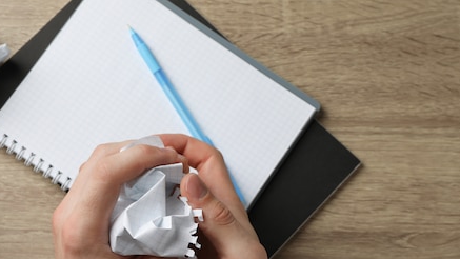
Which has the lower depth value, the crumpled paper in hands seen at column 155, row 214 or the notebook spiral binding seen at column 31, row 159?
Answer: Looks like the crumpled paper in hands.
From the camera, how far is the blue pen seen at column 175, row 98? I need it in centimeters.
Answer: Maybe 68.9 centimeters.
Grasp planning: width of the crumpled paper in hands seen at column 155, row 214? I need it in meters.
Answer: It measures about 0.052 meters.
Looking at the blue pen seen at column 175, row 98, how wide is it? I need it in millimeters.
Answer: Around 7 millimeters, I'd say.
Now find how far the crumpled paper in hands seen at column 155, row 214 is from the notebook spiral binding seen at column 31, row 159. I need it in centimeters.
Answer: The distance is about 14.3 centimeters.
